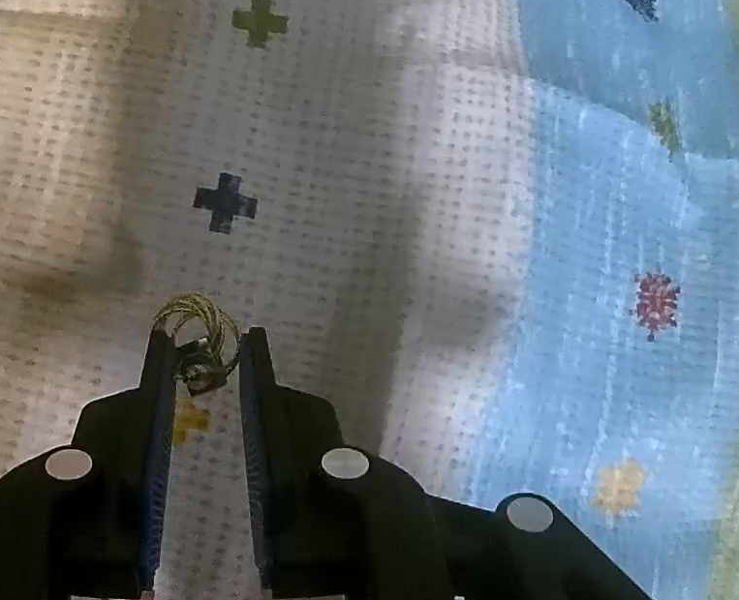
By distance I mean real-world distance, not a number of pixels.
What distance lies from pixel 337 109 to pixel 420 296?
5.7 centimetres

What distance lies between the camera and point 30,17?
14.6 cm

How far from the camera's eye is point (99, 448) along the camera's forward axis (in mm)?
82

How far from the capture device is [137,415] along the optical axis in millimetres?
89

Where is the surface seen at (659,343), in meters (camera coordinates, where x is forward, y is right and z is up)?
(0.179, 0.095, -0.017)

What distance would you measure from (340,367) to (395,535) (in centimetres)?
8.2

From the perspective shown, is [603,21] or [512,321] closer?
[512,321]

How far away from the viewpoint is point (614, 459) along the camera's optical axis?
17.1 cm

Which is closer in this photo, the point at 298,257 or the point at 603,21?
the point at 298,257

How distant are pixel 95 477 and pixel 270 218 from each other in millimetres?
95

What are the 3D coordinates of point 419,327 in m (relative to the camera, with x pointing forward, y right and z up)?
(0.156, 0.013, -0.007)

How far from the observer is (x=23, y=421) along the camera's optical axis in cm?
13.4

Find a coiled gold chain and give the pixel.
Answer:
(196,330)

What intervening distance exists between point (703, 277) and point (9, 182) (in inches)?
8.80

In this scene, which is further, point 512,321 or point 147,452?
point 512,321

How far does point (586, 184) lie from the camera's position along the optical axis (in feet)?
0.57

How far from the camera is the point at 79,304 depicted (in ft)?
0.46

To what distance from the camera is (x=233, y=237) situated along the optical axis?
0.15 metres
